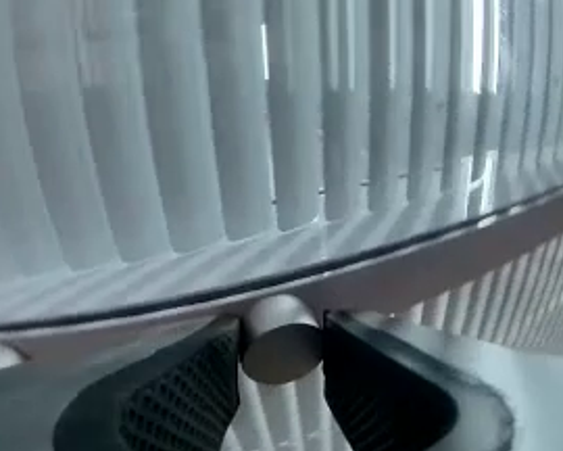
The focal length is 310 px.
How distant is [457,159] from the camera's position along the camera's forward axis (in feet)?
0.511

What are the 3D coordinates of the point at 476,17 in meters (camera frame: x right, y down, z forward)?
(0.103, -0.103, 0.125)

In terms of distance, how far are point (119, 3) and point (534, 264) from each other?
33.7cm

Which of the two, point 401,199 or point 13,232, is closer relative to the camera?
point 13,232

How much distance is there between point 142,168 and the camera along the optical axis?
0.111m

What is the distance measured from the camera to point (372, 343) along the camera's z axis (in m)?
0.080

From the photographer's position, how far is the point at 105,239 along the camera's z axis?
0.120m

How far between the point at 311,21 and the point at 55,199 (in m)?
0.122

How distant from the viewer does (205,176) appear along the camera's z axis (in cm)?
12.0

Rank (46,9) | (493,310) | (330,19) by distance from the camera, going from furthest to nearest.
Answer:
(493,310) > (330,19) > (46,9)

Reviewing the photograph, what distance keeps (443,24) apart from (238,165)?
0.119 metres

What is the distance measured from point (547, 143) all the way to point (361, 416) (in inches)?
8.40

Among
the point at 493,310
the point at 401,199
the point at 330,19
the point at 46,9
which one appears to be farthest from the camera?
the point at 493,310

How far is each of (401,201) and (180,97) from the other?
0.379 feet

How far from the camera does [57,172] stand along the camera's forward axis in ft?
0.337

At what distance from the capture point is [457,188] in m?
0.162

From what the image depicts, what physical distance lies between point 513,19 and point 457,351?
0.183 metres

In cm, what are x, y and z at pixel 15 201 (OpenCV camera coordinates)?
(-10.4, -0.5, 10.2)

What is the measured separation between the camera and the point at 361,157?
0.138 meters

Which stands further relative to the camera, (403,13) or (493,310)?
(493,310)

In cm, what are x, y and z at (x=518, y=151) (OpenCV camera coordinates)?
(15.1, -4.1, 16.9)

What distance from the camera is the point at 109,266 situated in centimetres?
12.5

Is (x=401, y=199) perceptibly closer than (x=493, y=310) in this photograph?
Yes
